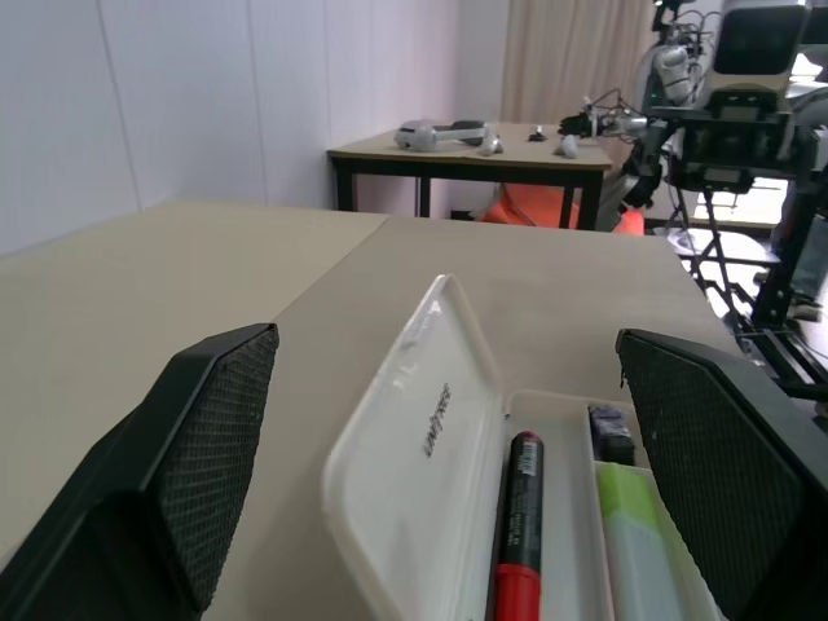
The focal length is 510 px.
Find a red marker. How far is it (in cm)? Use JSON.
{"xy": [519, 569], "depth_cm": 20.7}
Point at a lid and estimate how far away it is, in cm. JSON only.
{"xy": [415, 462], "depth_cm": 20.6}
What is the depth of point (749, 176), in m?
0.30
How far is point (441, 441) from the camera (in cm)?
23.7
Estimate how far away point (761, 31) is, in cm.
27.5
